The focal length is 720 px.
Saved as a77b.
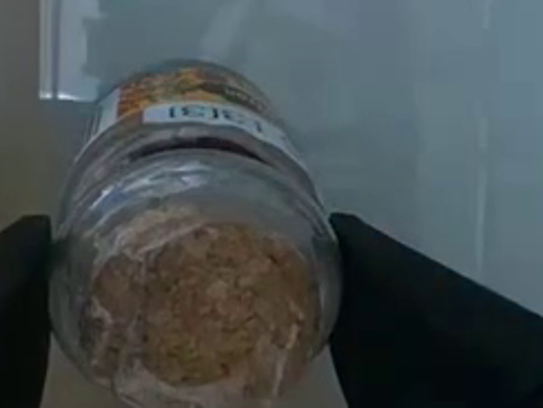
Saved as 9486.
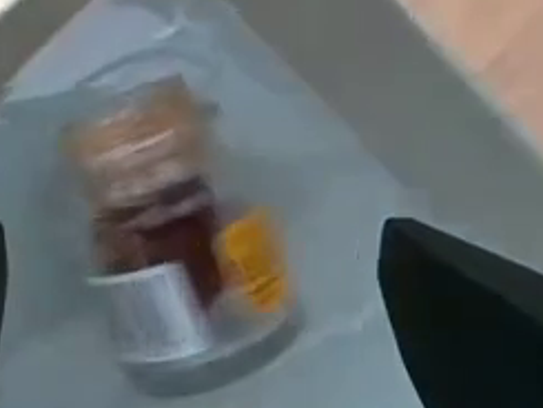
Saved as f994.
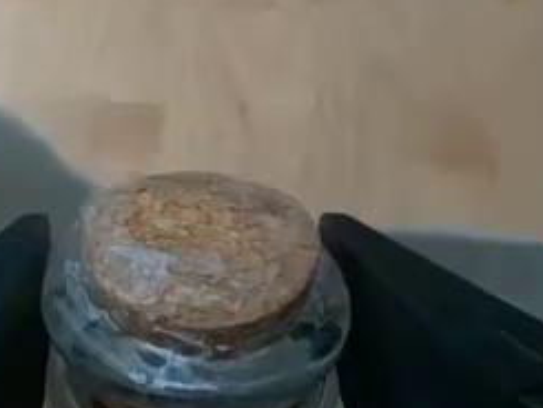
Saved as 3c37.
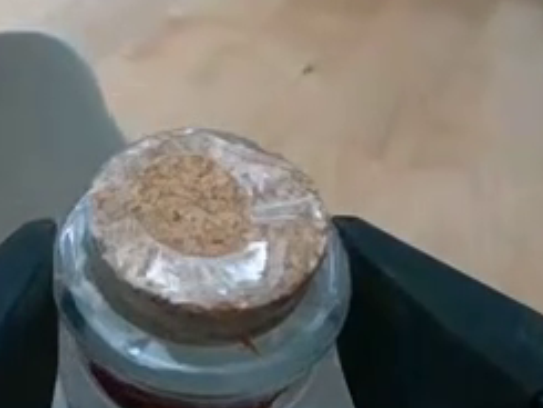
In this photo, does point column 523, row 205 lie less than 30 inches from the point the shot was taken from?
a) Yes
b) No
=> a
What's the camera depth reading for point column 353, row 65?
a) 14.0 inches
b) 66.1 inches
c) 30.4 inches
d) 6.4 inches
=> a
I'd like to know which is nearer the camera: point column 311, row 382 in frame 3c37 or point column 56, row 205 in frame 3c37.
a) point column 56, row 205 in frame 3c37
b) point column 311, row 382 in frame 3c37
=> b
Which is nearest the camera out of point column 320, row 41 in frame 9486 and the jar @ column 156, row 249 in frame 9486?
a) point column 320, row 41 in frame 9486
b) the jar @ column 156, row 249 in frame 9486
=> b
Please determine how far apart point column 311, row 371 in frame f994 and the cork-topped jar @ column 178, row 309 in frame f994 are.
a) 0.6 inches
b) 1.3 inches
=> a
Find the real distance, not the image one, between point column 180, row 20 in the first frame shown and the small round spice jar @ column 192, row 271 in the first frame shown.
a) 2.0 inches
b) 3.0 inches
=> b
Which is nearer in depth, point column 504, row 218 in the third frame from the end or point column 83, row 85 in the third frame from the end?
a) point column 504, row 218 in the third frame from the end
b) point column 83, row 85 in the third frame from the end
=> b
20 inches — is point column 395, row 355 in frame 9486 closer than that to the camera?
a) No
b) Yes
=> b
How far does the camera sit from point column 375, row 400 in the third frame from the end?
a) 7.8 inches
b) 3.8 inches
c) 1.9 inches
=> a
